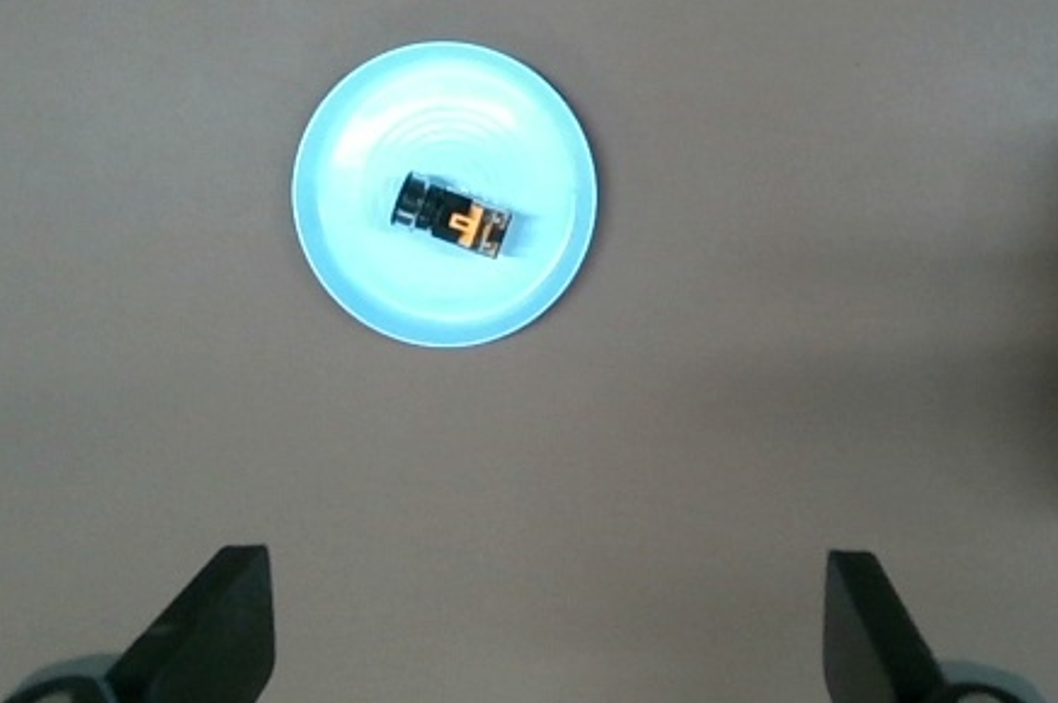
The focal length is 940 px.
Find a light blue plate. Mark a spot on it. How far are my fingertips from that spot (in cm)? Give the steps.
Where the fingertips would meet: at (548, 603), depth ≈ 16.4 cm
Light blue plate: at (457, 115), depth ≈ 57.7 cm
Ahead = object depth - fingertip depth = 57.7 - 16.4 = 41.3 cm
Right of the fingertips ≈ -8.1 cm
Down from the fingertips ≈ -14.4 cm
Distance = √(ahead² + right² + down²) = √(41.3² + (-8.1)² + (-14.4)²) = 44.5 cm
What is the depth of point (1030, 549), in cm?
60.0
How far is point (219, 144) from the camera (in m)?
0.588
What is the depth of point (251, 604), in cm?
14.3
